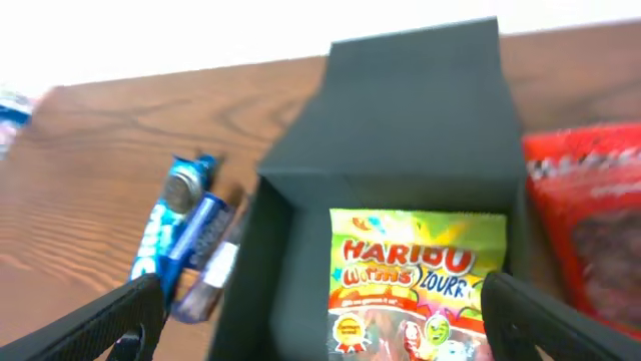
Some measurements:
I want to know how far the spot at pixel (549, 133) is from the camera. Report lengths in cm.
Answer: I'd estimate 26.4 cm.
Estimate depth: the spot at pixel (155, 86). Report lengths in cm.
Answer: Somewhere near 55.4 cm.
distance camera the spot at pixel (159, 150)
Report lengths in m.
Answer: Its depth is about 0.470 m.
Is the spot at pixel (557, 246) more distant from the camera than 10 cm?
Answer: yes
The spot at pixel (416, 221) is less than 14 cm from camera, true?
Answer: no
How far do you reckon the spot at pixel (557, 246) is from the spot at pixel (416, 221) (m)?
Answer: Looks like 0.100 m.
